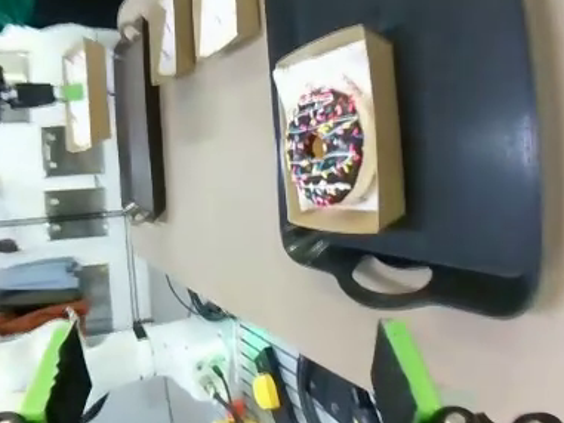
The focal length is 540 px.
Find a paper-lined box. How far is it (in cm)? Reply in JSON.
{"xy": [227, 19], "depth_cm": 61.9}
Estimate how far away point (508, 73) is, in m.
0.28
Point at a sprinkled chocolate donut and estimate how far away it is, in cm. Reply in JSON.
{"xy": [326, 130], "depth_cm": 39.6}
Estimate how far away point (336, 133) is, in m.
0.39
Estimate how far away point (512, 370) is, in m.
0.29
